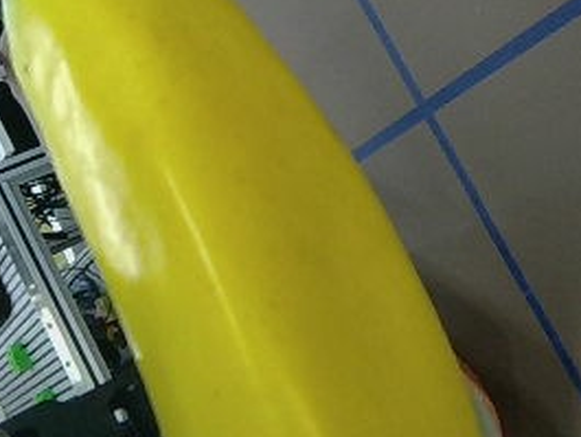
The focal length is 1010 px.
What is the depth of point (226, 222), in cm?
14.0
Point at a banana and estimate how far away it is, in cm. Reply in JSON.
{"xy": [297, 363], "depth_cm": 13.4}
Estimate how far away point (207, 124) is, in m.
0.15
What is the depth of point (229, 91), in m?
0.15
